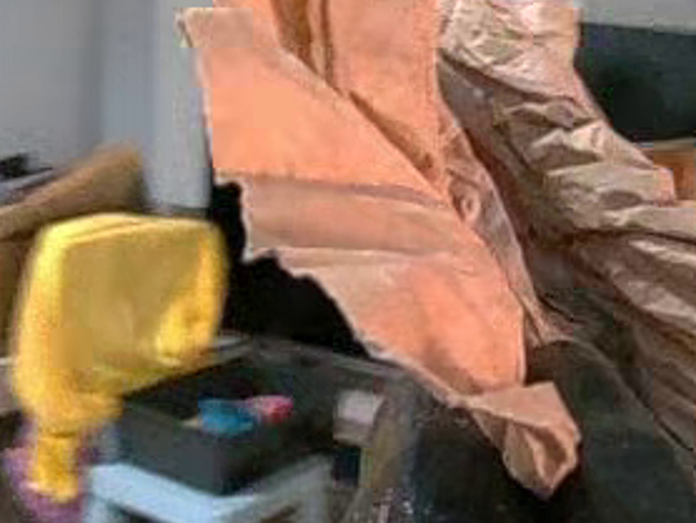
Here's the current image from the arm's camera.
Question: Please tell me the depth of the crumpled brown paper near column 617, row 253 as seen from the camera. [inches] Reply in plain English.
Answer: The crumpled brown paper near column 617, row 253 lies at roughly 4 in from the camera.

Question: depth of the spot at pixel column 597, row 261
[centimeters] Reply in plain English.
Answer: The camera is separated from the spot at pixel column 597, row 261 by 12 cm.

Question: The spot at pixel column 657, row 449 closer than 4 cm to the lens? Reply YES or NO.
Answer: NO.

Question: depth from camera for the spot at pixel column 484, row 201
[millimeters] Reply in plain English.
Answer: From the lens, the spot at pixel column 484, row 201 is about 97 mm away.

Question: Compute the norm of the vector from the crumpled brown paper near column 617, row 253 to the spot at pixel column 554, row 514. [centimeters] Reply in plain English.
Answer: The crumpled brown paper near column 617, row 253 and the spot at pixel column 554, row 514 are 5 cm apart.

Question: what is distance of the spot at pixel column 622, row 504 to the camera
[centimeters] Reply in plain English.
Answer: The spot at pixel column 622, row 504 sits 6 cm from the camera.

